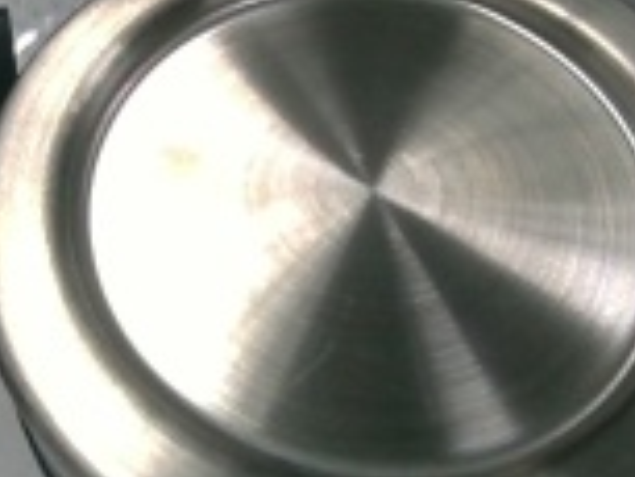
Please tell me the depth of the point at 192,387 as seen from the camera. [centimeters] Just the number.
7.4
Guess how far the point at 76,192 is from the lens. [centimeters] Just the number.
8.3
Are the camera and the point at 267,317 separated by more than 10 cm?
No
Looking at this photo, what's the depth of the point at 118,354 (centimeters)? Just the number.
7.5
